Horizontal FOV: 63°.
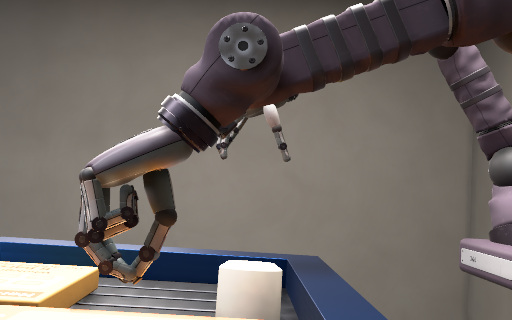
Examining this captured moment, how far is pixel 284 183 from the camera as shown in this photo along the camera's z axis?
2.62m

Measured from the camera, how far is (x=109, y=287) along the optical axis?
0.90 m

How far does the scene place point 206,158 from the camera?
2619 millimetres

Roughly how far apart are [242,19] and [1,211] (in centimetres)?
270.1

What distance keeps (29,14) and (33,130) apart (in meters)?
0.75

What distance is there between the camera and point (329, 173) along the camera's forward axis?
263.7 cm

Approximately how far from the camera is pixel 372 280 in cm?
259.9

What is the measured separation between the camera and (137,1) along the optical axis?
2673 mm

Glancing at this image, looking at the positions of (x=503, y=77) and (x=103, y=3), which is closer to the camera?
(x=503, y=77)

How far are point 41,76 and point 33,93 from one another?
0.12m

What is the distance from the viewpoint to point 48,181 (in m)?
2.58

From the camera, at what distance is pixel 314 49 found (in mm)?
466

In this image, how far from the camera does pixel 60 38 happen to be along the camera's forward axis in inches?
103.99

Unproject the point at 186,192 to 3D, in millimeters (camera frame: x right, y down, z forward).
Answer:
(-435, 204, 2600)

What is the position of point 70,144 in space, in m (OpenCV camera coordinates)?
(-1.161, -0.097, 2.598)

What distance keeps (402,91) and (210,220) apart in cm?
148.4

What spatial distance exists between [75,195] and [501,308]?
2.56 meters

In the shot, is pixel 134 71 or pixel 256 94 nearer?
pixel 256 94

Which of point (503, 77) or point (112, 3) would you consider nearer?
point (503, 77)

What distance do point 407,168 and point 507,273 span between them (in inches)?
75.59

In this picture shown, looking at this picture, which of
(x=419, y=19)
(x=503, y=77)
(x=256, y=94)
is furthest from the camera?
(x=503, y=77)

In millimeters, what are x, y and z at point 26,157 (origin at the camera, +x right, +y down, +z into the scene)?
(-1428, -16, 2584)

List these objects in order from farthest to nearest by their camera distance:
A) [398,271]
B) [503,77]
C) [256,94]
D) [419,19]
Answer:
1. [398,271]
2. [503,77]
3. [419,19]
4. [256,94]
